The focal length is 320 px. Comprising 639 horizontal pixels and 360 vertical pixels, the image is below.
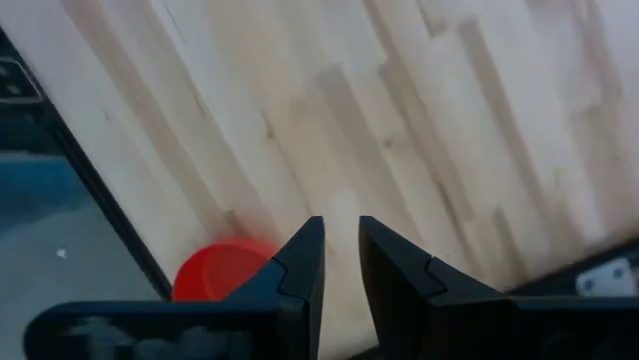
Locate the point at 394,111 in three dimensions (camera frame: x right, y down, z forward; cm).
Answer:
(7.4, -6.4, 31.3)

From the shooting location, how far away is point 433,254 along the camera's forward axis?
0.34m

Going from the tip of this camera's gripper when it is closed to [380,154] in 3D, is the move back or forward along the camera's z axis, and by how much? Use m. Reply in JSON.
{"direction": "forward", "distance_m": 0.213}

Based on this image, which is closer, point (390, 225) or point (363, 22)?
point (363, 22)

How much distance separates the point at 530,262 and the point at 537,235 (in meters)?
0.03

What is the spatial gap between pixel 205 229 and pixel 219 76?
0.16 m

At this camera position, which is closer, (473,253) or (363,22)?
(363,22)

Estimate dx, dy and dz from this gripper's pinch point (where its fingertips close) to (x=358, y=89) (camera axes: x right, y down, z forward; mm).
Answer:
(28, -103, 201)

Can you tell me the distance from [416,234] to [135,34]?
34.1cm

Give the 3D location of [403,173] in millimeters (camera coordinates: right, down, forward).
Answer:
(86, -5, 326)

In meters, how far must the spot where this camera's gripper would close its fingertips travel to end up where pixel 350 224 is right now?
0.23

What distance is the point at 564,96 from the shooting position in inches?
12.06

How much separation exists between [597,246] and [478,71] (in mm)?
225

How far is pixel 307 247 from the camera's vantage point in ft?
0.27

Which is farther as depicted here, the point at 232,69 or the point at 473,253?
the point at 473,253

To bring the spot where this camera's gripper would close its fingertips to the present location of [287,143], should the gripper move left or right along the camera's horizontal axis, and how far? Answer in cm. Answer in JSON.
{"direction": "left", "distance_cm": 4.1}

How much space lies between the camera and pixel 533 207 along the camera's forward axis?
0.33 metres

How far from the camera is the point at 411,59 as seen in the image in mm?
303

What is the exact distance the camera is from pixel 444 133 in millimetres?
316

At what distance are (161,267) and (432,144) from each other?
0.32 m

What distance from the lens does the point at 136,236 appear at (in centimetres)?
35.1

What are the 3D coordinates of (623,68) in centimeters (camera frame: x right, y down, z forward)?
(28.4, -10.2, 30.0)

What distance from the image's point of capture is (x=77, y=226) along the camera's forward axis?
0.36m

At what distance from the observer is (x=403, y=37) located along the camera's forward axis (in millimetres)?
299

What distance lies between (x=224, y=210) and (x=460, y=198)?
244mm
